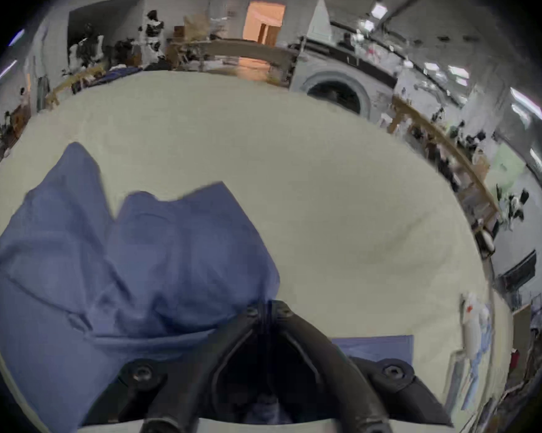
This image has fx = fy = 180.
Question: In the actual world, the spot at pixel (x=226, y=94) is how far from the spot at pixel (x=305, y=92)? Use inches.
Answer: 30.0 inches.

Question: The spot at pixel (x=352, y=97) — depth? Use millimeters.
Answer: 845 millimeters.

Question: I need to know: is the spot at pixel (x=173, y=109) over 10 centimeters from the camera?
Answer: Yes.

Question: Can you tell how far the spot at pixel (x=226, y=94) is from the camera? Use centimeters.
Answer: 39.0 centimeters.

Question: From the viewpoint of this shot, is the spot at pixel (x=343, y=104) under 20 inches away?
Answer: No.

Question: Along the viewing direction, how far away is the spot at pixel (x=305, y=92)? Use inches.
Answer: 36.1 inches.

